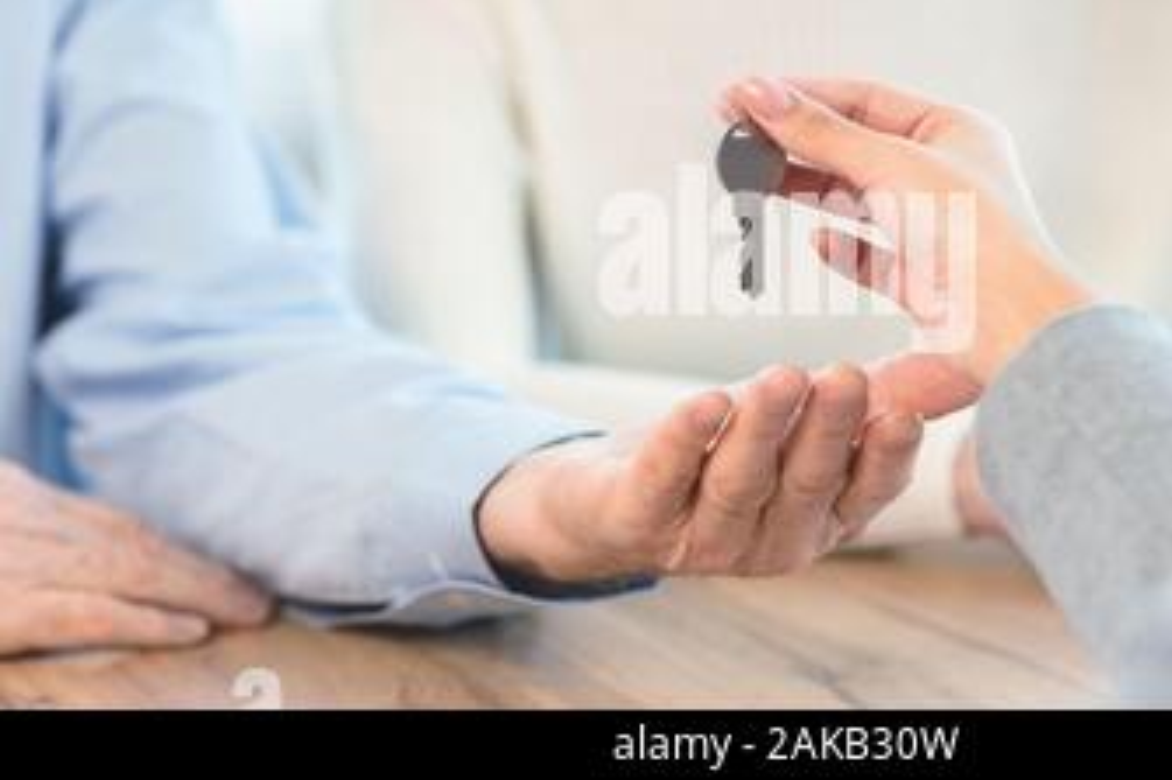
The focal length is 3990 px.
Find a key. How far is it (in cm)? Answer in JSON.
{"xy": [750, 194], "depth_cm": 135.4}
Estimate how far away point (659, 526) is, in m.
1.367
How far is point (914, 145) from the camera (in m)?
1.297
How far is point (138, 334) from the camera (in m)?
1.558
